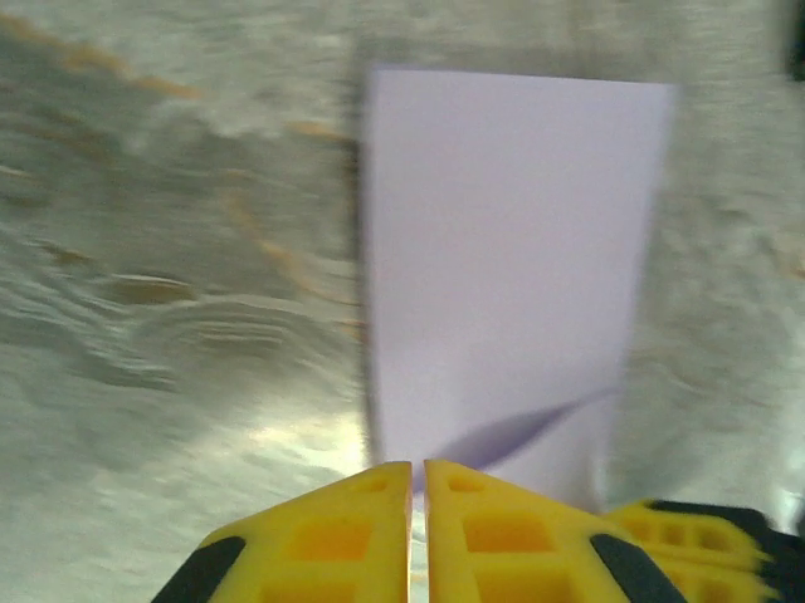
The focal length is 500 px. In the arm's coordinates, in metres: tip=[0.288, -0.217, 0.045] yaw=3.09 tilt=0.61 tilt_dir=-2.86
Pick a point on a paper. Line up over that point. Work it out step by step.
Paper: pixel (510, 185)
Spot straight below the gripper: (340, 418)
Offset right in the image: about 0.050 m
Offset up in the image: about 0.055 m
Image right, in the arm's axes = (cos(yaw), sin(yaw)) = (cos(3.09), sin(3.09)) = (-0.999, 0.052)
Image up, in the arm's axes = (-sin(yaw), cos(yaw)) = (-0.052, -0.999)
Move = offset right * image right + offset up * image up = 0.050 * (-0.999, 0.052) + 0.055 * (-0.052, -0.999) = (-0.053, -0.052) m
Target = tip + move = (0.288, -0.217) + (-0.053, -0.052) = (0.235, -0.269) m
Length of the move = sqrt((-0.053)^2 + (-0.052)^2) = 0.074 m
Lined up before the move (within 0.02 m)? 0.074 >= 0.02, so no
